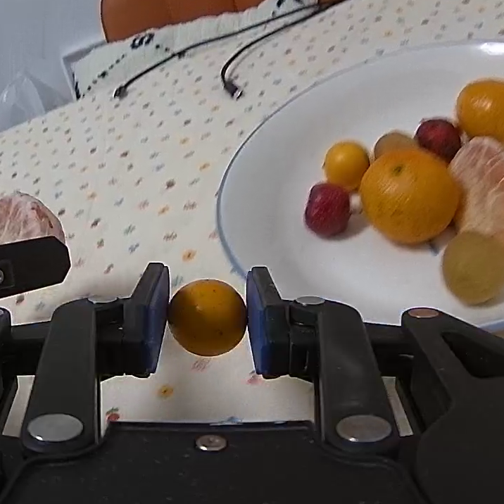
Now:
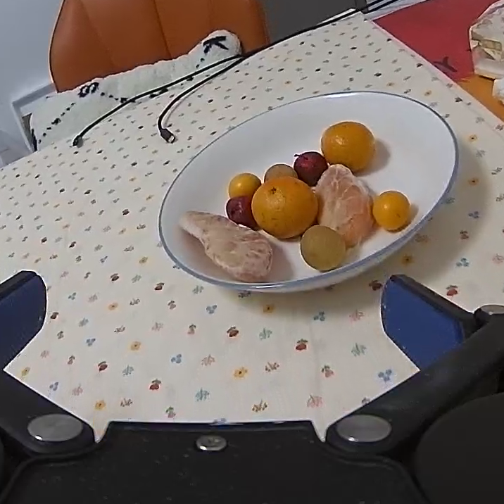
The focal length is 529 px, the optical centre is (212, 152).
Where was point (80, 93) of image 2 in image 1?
[133, 44]
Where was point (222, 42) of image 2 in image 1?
out of view
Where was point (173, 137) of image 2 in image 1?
[240, 92]
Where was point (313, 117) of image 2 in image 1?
[438, 71]
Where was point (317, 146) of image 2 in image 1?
[450, 109]
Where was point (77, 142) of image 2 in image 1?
[119, 93]
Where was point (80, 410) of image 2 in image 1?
hidden
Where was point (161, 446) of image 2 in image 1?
on the gripper
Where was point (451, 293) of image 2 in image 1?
out of view
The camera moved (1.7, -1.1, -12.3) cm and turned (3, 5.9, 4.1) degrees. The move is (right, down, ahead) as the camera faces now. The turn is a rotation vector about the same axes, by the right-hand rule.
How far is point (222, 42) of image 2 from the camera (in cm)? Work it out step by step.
In image 1: out of view, so can't triangulate
Estimated depth ≈ 93.3 cm
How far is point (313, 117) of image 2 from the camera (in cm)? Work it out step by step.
In image 1: (438, 71)
Lens distortion: too large to triangulate
Estimated depth ≈ 42.0 cm
